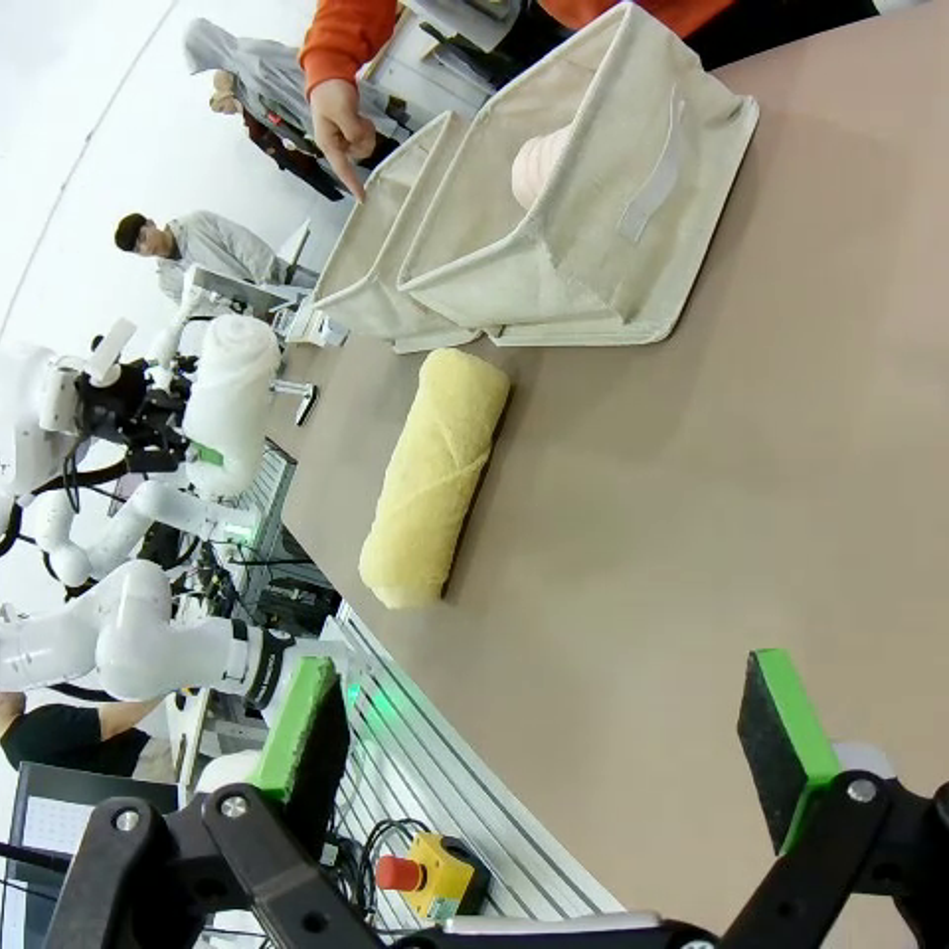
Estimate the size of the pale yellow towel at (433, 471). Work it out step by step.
Actual size ≈ 22.1 cm
Endpoints: (389, 605), (473, 356)
Size in the image = √((473 - 389)² + (605 - 356)²) = 263 px
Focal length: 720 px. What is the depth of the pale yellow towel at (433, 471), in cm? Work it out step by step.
Depth = focal length × actual size / size in the image = 720 × 22.1 / 263 = 60.5 cm
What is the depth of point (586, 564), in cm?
47.1
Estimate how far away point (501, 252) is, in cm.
43.5
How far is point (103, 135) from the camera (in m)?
3.313
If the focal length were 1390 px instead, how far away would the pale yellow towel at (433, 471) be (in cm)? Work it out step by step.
Depth = focal length × actual size / size in the image = 1390 × 22.1 / 263 = 116.8 cm
